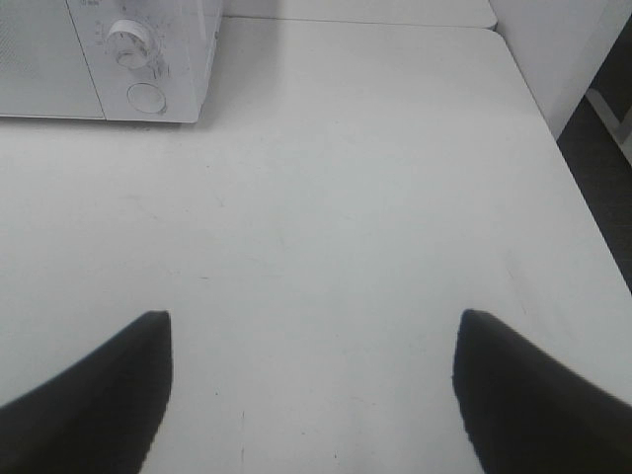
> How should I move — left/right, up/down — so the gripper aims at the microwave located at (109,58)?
Left: 7.0 inches / up: 1.8 inches.
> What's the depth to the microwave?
~17.7 inches.
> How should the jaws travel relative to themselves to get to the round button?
Left: 6.2 inches / up: 0.4 inches / forward: 15.5 inches.
